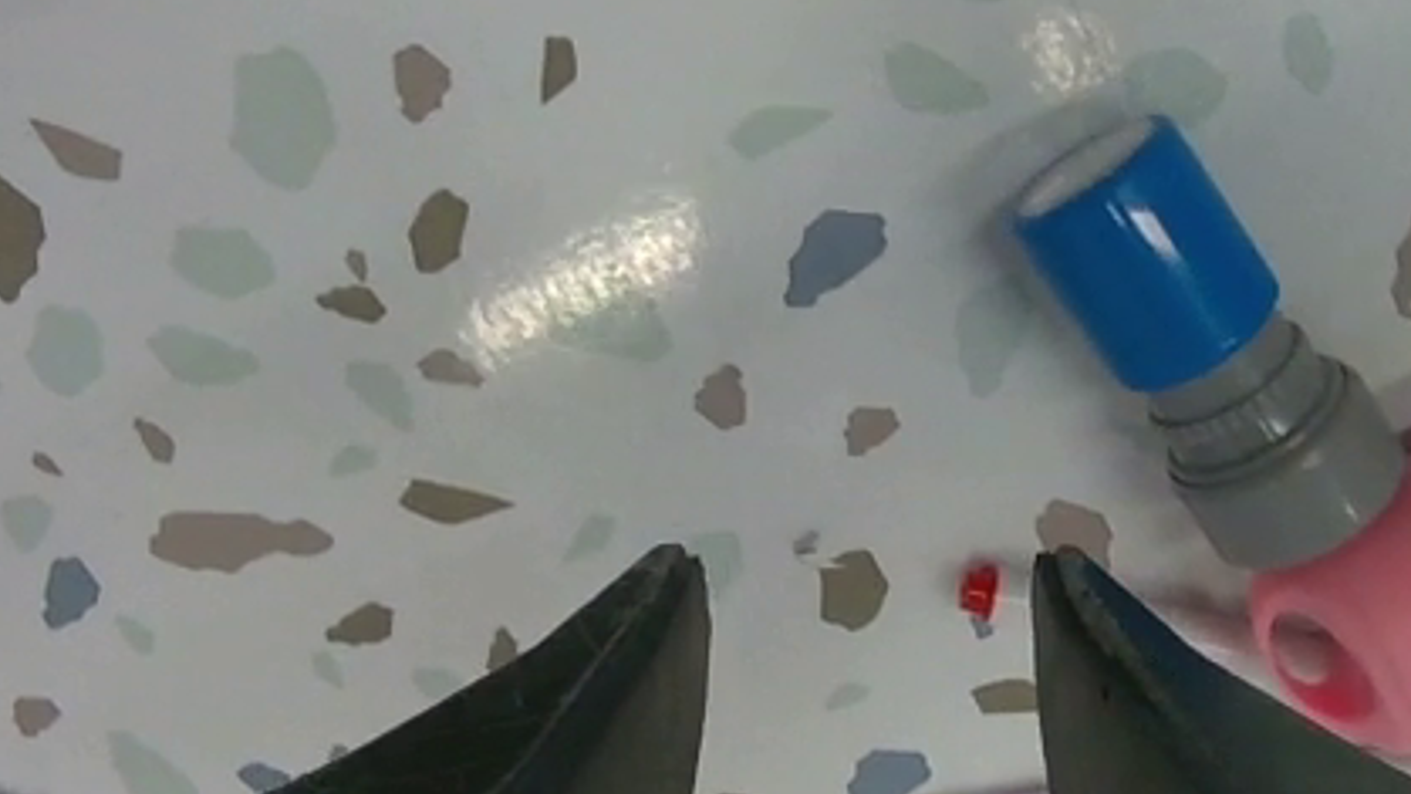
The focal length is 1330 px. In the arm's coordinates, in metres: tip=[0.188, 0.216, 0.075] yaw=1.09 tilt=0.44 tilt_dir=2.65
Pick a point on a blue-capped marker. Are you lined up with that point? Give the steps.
Blue-capped marker: at (1287, 457)
Spot straight below the gripper: (864, 338)
Offset right in the image ≈ 0.060 m
Offset up in the image ≈ -0.006 m
Image right, in the arm's axes = (cos(yaw), sin(yaw)) = (cos(1.09), sin(1.09)) = (0.462, 0.887)
Image up, in the arm's axes = (-sin(yaw), cos(yaw)) = (-0.887, 0.462)
Move = offset right × image right + offset up × image up = 0.060 × (0.462, 0.887) + (-0.006) × (-0.887, 0.462) = (0.033, 0.050) m
Target = tip + move = (0.188, 0.216) + (0.033, 0.050) = (0.221, 0.266) m
Distance to move = √(0.033² + 0.050²) = 0.060 m
Lined up (within 0.02 m)? 0.060 ≥ 0.02, so no
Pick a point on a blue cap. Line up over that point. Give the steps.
Blue cap: at (1129, 224)
Spot straight below the gripper: (864, 338)
Offset right in the image ≈ 0.036 m
Offset up in the image ≈ 0.027 m
Image right, in the arm's axes = (cos(yaw), sin(yaw)) = (cos(1.09), sin(1.09)) = (0.462, 0.887)
Image up, in the arm's axes = (-sin(yaw), cos(yaw)) = (-0.887, 0.462)
Move = offset right × image right + offset up × image up = 0.036 × (0.462, 0.887) + 0.027 × (-0.887, 0.462) = (-0.007, 0.044) m
Target = tip + move = (0.188, 0.216) + (-0.007, 0.044) = (0.181, 0.260) m
Distance to move = √((-0.007)² + 0.044²) = 0.045 m
Lined up to begin with (within 0.02 m)? 0.045 ≥ 0.02, so no
